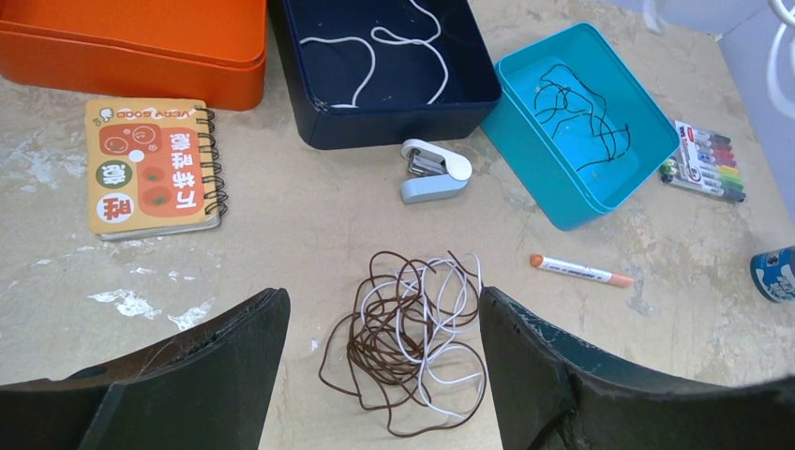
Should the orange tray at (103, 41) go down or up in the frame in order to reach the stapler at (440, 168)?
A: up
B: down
B: down
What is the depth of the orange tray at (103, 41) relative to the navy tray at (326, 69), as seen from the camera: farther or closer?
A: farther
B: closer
B: closer
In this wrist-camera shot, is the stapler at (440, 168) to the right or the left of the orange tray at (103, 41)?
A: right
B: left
A: right
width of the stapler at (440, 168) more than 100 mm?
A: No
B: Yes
A: No
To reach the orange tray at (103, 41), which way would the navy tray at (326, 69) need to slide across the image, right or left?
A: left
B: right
A: left
